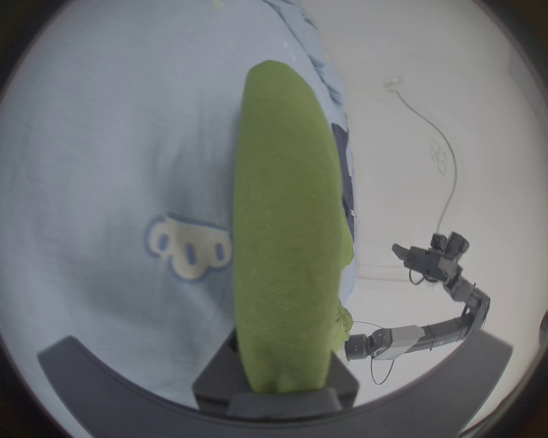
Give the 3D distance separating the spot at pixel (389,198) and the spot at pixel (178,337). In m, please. about 0.957 metres
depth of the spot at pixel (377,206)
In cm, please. about 72.8 centimetres
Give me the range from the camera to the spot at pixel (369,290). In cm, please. about 68.6 centimetres
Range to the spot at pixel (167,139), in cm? about 6.4 centimetres
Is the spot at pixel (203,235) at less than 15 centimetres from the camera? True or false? true
